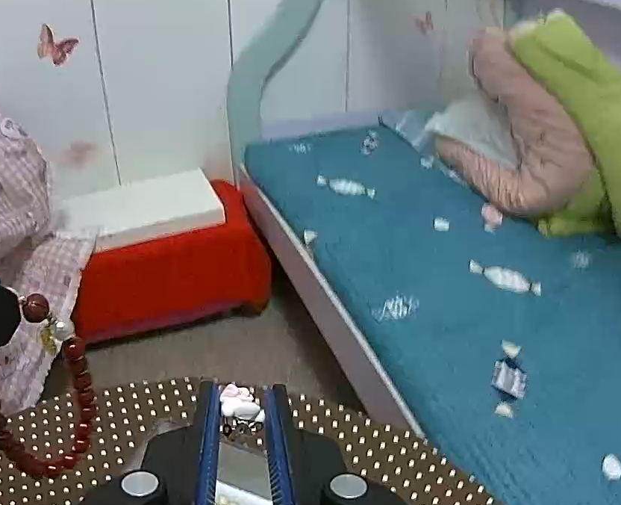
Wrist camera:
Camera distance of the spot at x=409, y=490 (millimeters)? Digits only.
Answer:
292
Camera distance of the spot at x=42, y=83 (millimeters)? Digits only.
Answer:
1122
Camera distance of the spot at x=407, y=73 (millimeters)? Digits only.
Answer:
1578
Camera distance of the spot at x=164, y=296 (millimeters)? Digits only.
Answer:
1259
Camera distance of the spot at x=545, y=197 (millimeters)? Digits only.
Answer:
1056
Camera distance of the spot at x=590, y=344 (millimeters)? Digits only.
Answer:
786
